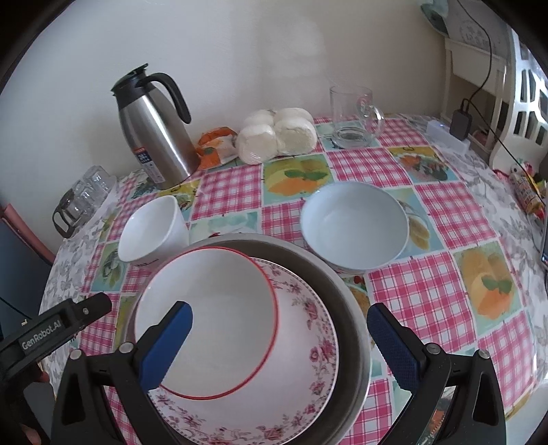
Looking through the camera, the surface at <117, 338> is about 9.0 inches away.
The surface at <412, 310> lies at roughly 7.3 inches from the camera.
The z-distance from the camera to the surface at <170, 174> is 15.4 inches.
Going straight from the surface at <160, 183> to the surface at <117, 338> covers 12.9 inches.
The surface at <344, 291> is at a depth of 6.4 inches.
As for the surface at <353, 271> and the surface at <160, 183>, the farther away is the surface at <160, 183>.
